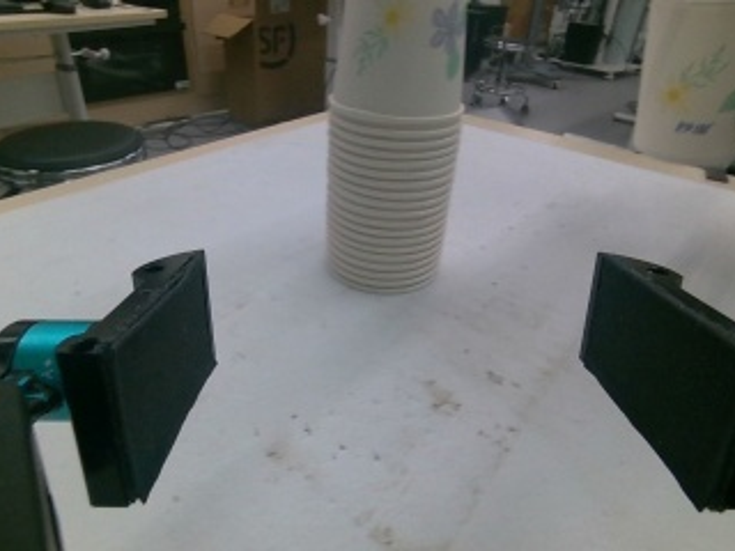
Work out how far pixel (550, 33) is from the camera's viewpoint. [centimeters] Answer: 384.7 cm
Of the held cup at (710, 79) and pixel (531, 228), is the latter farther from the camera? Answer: Yep
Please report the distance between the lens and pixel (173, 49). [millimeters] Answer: 2511 mm
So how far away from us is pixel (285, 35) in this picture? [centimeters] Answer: 236.6 cm
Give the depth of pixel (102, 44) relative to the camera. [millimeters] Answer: 2252 mm
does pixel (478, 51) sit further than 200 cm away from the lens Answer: Yep
